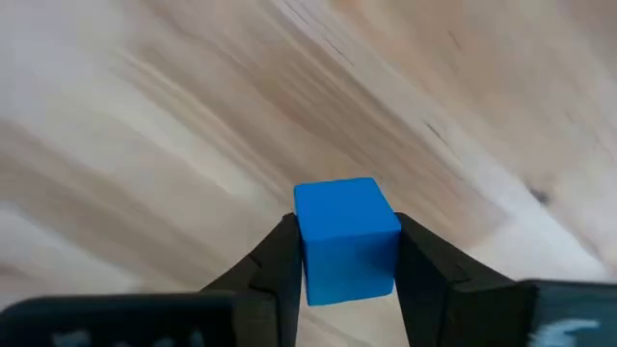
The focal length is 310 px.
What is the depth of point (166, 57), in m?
0.12
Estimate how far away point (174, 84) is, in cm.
12.2
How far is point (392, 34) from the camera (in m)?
0.11
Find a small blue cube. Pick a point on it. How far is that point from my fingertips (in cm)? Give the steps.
Where the fingertips would meet: pixel (345, 227), depth ≈ 10.9 cm
Small blue cube: pixel (347, 231), depth ≈ 8.8 cm
Ahead = object depth − fingertip depth = 8.8 − 10.9 = -2.1 cm
Right of the fingertips ≈ -0.1 cm
Down from the fingertips ≈ -0.2 cm
Total distance = √(ahead² + right² + down²) = √((-2.1)² + (-0.1)² + (-0.2)²) = 2.1 cm
